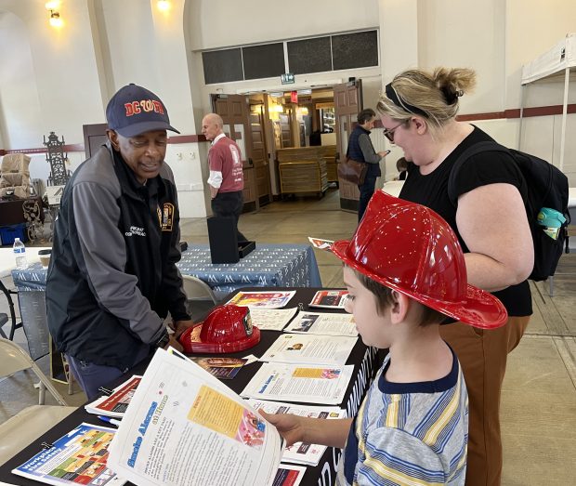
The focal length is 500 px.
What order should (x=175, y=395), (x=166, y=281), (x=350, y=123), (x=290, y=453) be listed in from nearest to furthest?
(x=175, y=395) → (x=290, y=453) → (x=166, y=281) → (x=350, y=123)

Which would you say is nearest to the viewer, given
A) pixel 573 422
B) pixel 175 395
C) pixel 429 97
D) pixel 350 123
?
pixel 175 395

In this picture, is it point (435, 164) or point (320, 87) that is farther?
point (320, 87)

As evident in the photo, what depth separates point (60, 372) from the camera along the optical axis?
3338 mm

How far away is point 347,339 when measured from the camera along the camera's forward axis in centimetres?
174

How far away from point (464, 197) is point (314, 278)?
2.31m

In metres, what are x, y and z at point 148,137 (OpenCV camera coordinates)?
(-0.47, -0.36, 1.69)

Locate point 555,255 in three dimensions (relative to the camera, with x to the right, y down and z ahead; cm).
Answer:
(78, 4, 146)

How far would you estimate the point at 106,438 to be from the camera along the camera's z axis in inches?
49.9

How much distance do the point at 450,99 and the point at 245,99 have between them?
28.0 feet

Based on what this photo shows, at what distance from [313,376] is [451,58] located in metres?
7.73

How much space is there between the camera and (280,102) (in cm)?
1241

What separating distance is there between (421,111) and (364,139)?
497cm

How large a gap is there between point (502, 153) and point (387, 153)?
6540 millimetres

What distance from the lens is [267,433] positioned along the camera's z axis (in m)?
0.95

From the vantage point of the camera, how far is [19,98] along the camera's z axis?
36.0ft

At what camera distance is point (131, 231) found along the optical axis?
5.50ft

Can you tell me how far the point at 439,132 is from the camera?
1.47 metres

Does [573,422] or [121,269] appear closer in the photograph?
[121,269]

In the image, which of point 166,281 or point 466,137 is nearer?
point 466,137

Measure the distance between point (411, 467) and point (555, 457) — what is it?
1896 mm

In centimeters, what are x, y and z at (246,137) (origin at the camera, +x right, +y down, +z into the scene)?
(-80, -203, 970)

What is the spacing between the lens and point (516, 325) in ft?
4.80
